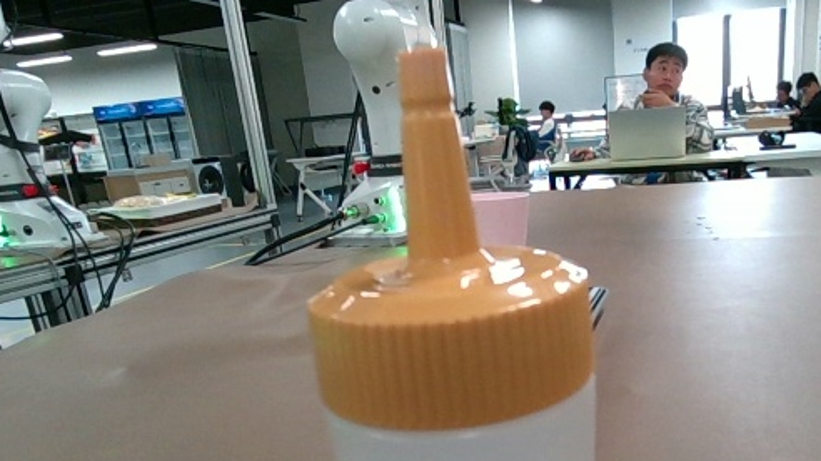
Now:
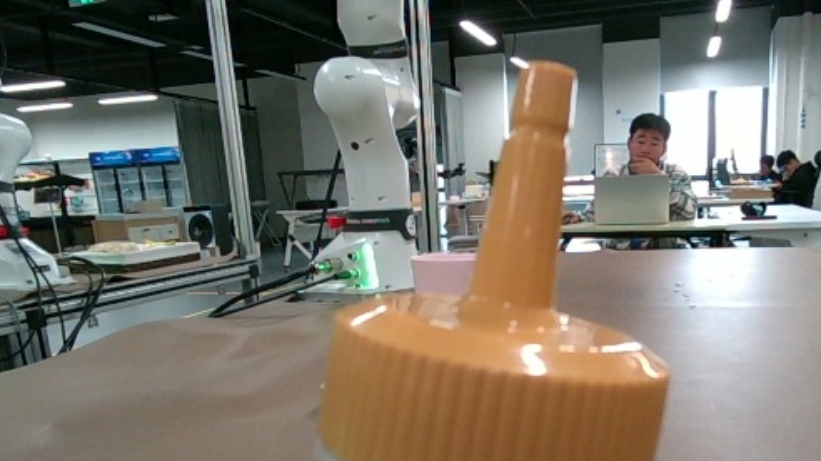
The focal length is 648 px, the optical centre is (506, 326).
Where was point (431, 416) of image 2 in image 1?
moved
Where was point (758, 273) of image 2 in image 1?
[779, 203]
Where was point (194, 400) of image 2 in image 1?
[251, 341]
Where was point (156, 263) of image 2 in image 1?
[180, 215]
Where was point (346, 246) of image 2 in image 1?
[371, 191]
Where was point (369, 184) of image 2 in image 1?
[391, 128]
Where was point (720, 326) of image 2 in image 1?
[744, 256]
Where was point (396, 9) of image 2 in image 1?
out of view
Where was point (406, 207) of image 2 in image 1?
hidden
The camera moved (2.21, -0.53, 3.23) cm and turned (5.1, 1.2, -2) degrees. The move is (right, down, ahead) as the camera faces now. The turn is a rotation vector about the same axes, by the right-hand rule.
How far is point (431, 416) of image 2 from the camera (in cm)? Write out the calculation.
Match in image 1: it moved, so can't triangulate
Depth by eye ≈ 8.5 cm
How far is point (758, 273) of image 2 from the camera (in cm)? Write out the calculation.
Match in image 1: (779, 203)
Lens distortion: small
Corrected for the turn = (779, 203) rotated by (-5.1, -1.2, 2) degrees = (763, 272)
Shift in x = 763 - 758 = 5 px, too small to triangulate
Depth by eye ≈ 123.0 cm
